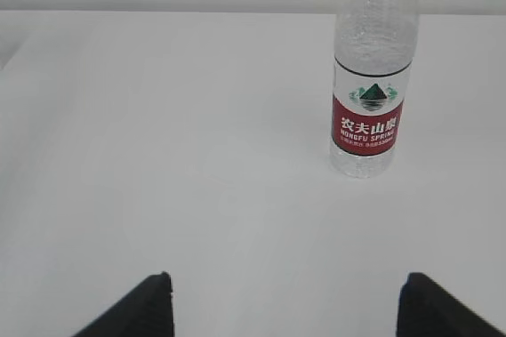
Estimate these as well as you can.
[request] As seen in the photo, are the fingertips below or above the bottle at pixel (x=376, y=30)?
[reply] Below
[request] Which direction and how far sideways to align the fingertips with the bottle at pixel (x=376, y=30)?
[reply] Right by 7.4 cm
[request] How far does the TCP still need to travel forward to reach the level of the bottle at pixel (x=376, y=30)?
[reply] About 24.0 cm
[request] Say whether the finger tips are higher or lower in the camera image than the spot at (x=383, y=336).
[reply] Higher
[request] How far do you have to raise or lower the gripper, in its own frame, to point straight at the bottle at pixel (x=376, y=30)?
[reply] Up by 5.1 cm
